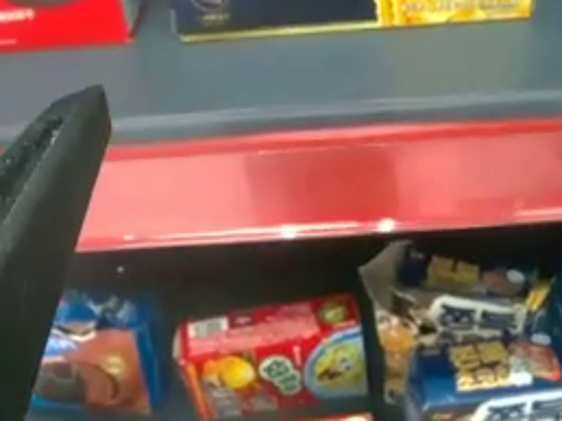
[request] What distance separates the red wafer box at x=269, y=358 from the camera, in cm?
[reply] 59.1 cm from the camera.
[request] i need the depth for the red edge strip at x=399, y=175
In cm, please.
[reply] Estimated at 27.2 cm.
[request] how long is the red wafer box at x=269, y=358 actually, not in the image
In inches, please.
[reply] 5.9 in end to end.
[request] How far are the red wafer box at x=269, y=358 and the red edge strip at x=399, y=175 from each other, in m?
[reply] About 0.365 m, straight-line.
